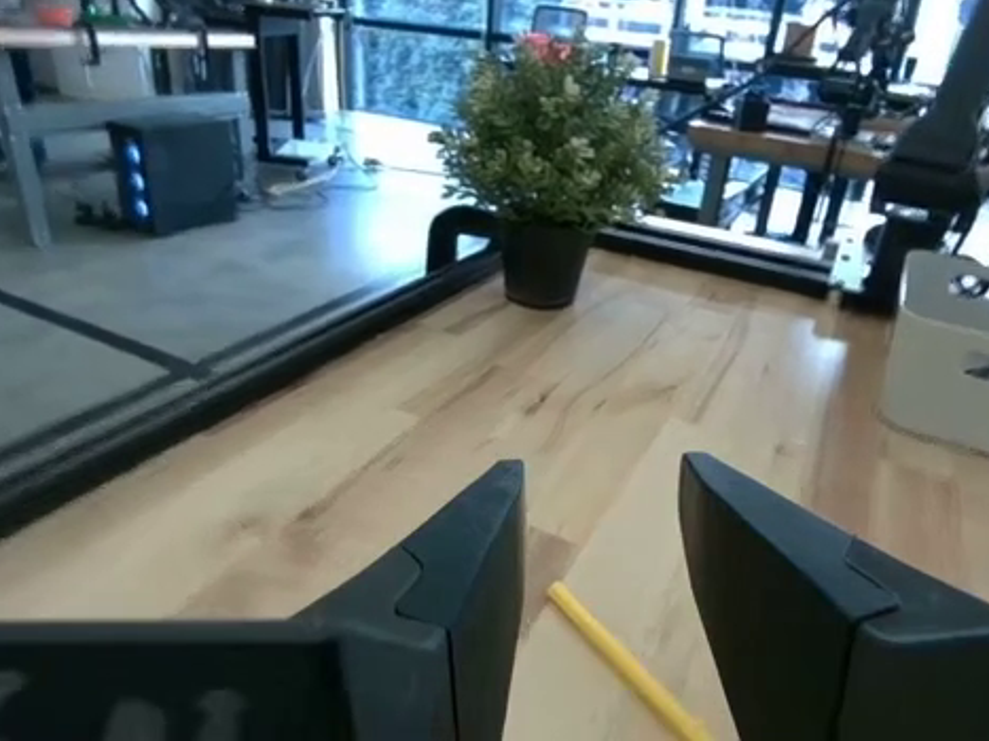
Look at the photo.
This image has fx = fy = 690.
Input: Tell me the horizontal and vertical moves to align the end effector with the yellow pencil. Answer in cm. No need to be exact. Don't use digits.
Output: Left: zero centimetres; down: fourteen centimetres
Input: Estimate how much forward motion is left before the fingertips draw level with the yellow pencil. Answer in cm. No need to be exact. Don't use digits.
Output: Sixteen centimetres
